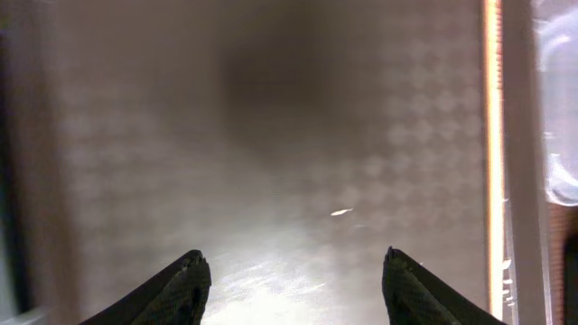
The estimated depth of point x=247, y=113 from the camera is 0.172 metres.
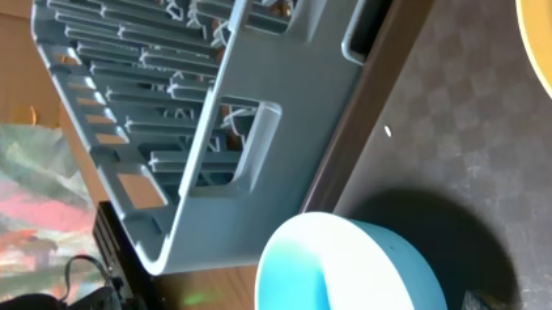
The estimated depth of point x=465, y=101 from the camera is 0.210 metres.
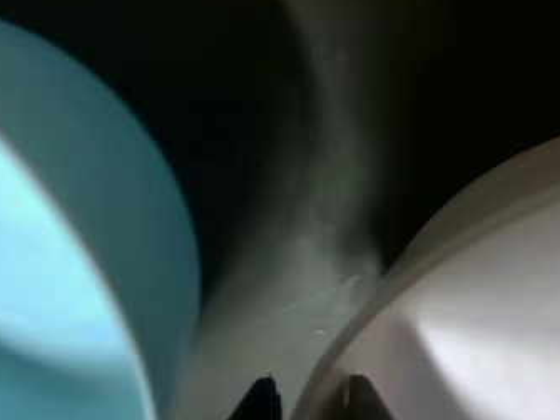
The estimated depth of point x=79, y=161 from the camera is 0.084 metres.
